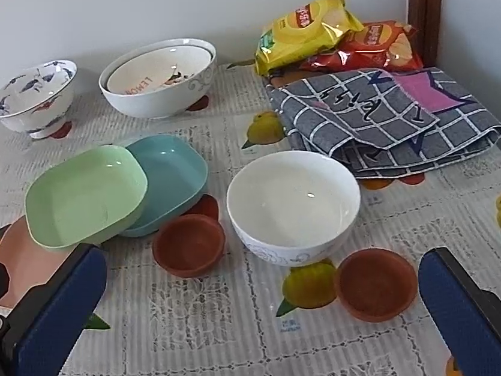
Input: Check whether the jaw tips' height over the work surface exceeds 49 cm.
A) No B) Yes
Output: A
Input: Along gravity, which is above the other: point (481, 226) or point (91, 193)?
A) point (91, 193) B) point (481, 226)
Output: A
